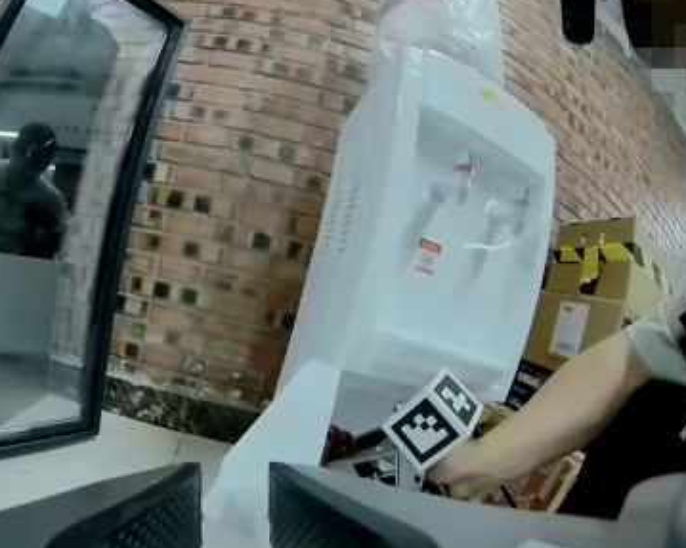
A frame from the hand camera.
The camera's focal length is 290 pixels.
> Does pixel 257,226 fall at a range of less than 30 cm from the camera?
no
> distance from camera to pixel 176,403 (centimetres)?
61.6 cm
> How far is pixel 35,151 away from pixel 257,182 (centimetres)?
49.7 cm
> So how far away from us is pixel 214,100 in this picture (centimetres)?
67.2 cm
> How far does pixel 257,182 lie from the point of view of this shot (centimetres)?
70.5 cm
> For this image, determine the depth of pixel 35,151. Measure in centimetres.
29.6 cm
